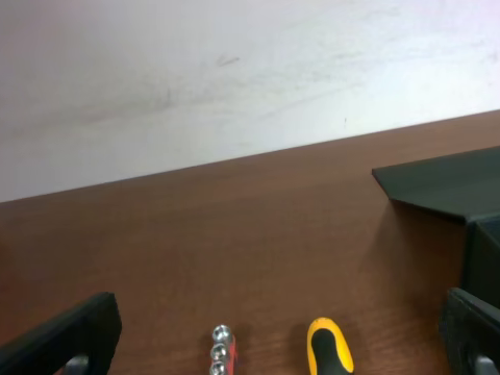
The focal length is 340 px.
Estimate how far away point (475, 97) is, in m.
0.616
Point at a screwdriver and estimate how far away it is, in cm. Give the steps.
Position in the image: (329, 357)
Endpoints: (307, 346), (347, 346)
Size in the image = 347 − 307 = 40 px
Physical size ≈ 2.8 cm
Depth = focal length × physical size / size in the image = 340 × 2.8 / 40 = 23.8 cm
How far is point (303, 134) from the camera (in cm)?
62.3
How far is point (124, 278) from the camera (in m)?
0.382
